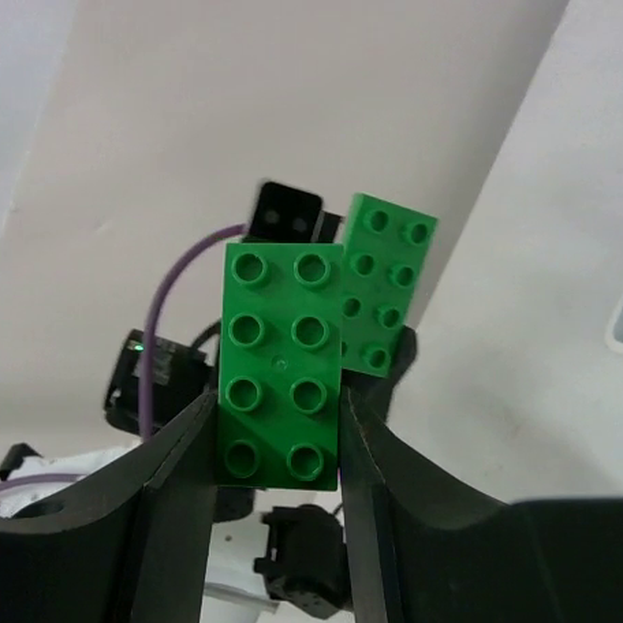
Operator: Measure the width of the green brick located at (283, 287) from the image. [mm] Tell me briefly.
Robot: That'd be about 30 mm.
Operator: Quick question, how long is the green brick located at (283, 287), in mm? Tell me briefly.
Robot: Looks like 61 mm.
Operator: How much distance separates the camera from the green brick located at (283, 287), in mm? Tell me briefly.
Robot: I'd say 136 mm.
